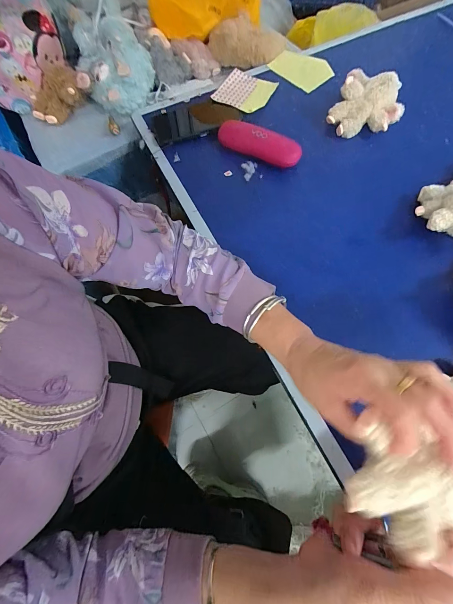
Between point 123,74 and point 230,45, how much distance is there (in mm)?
227

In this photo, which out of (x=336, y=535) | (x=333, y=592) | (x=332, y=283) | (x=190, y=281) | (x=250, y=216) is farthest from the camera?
(x=250, y=216)

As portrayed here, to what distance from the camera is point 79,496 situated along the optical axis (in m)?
0.39

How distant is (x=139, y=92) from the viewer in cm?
55.2

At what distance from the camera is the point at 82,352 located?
0.28m

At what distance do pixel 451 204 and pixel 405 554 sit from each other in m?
0.40

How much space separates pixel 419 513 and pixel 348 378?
0.10 metres

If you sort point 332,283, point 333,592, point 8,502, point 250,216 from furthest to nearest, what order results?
point 250,216, point 332,283, point 8,502, point 333,592

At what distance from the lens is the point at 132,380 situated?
42.5 centimetres

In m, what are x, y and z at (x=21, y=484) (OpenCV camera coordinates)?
(-0.172, 0.154, 0.232)

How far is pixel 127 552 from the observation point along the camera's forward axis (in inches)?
10.96

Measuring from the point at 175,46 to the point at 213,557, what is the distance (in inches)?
33.65

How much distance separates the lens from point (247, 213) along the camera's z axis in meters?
0.45

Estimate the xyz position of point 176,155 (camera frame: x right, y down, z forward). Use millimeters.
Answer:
(-89, -262, 491)

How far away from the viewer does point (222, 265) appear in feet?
1.14

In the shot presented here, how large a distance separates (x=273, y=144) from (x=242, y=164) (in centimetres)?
6.2

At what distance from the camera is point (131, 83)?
53.9 cm

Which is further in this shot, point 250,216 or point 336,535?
point 250,216

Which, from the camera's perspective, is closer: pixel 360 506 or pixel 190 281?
pixel 360 506

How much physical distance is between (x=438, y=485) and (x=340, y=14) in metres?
1.27

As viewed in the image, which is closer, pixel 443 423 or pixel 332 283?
pixel 443 423

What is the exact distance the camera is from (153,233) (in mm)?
317

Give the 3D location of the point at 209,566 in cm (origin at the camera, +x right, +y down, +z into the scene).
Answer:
(-1.6, 24.4, 25.4)
